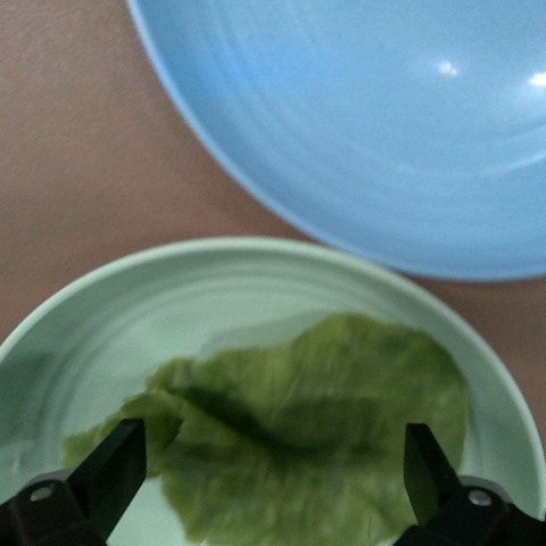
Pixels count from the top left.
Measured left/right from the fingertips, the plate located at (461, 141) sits 5.8 centimetres right.
